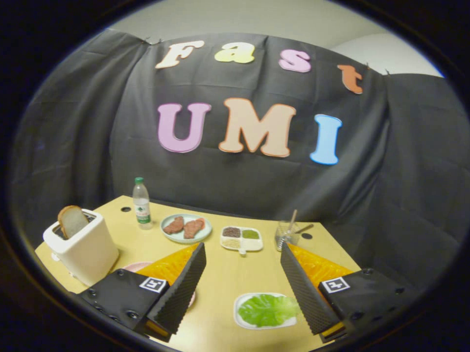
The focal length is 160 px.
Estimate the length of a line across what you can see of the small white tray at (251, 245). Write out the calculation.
Actual size ≈ 16.4 cm
Opposite edges: (219, 237), (262, 240)
Size in the image = √((262 - 219)² + (240 - 237)²) = 43 px
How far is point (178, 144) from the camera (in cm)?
79.0
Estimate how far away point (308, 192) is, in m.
0.852
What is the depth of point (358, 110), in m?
0.731
